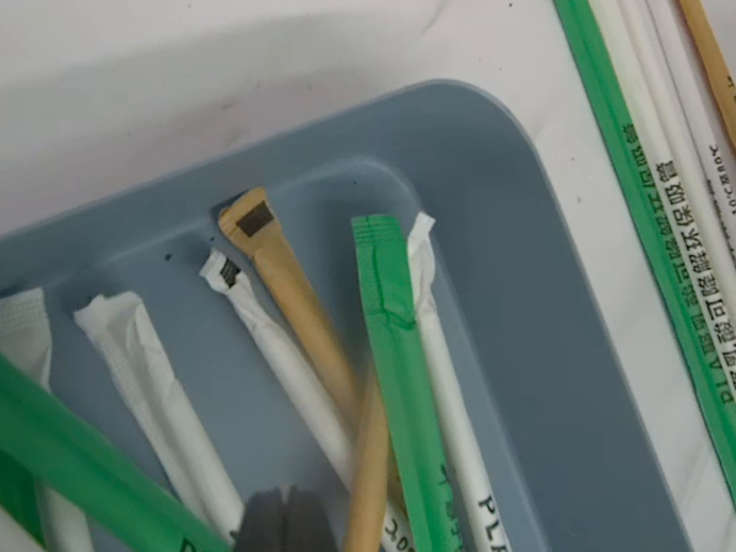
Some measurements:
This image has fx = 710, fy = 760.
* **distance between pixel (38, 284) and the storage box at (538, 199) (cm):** 11.6
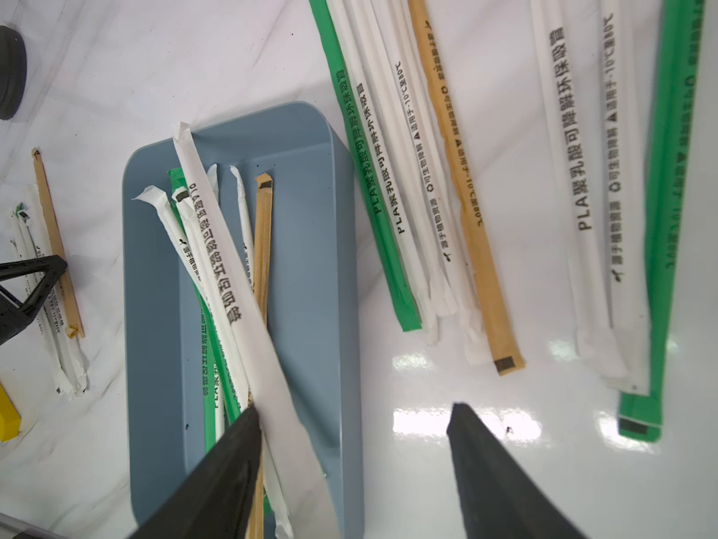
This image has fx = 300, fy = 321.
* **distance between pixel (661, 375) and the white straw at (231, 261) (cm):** 18.3
